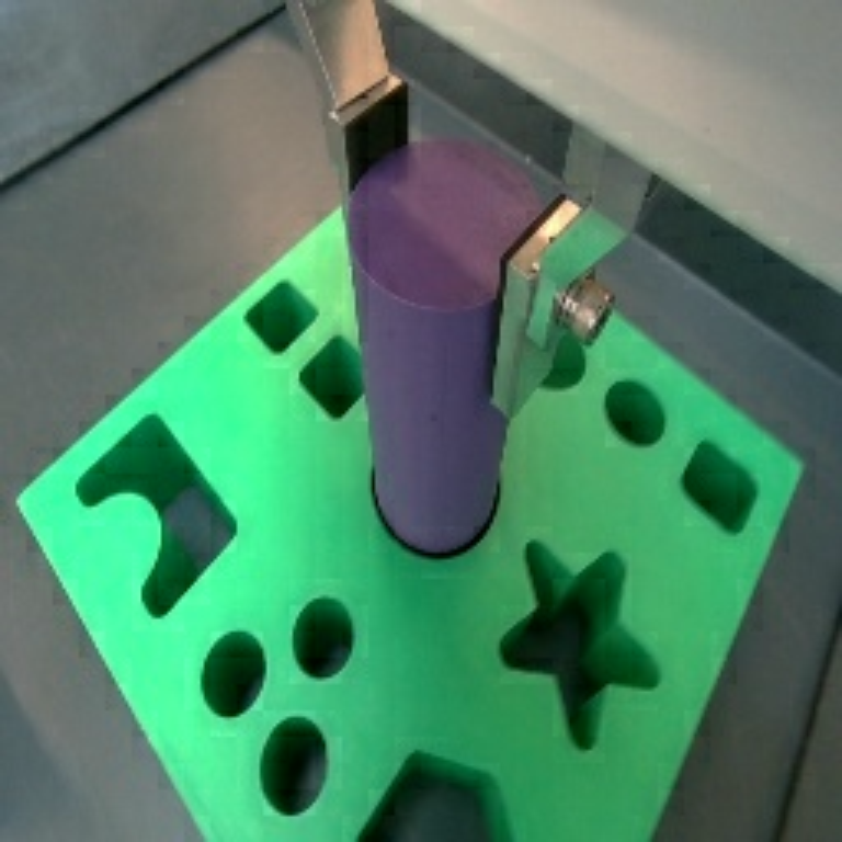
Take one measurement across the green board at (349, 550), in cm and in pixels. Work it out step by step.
Actual span: about 25.2 cm
Endpoints: (80, 441), (707, 696)
Span in the image = sqrt((707 - 80)^2 + (696 - 441)^2) = 677 px
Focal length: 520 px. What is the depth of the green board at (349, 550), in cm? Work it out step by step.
Depth = focal length * actual span / span in the image = 520 * 25.2 / 677 = 19.4 cm
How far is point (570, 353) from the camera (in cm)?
25.0
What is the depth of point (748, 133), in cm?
6.4
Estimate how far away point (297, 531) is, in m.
0.198
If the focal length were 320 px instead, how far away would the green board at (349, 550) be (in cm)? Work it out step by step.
Depth = focal length * actual span / span in the image = 320 * 25.2 / 677 = 11.9 cm
